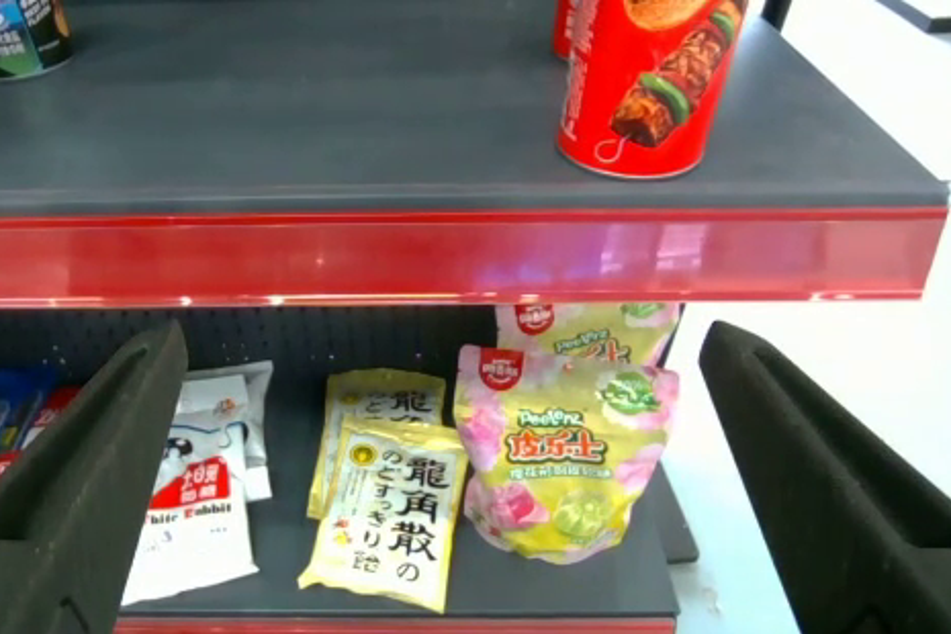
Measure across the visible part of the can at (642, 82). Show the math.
True span ≈ 6.1 cm
Edge pixels: (570, 71), (720, 94)
Apparent span = √((720 − 570)² + (94 − 71)²) = 152 px
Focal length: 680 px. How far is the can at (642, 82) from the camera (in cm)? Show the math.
Depth = focal length × true span ÷ apparent span = 680 × 6.1 ÷ 152 = 27.3 cm
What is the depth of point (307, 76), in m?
0.397
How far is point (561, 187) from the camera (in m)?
0.288
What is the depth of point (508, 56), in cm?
41.3
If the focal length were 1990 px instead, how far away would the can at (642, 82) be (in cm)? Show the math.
Depth = focal length × true span ÷ apparent span = 1990 × 6.1 ÷ 152 = 79.9 cm
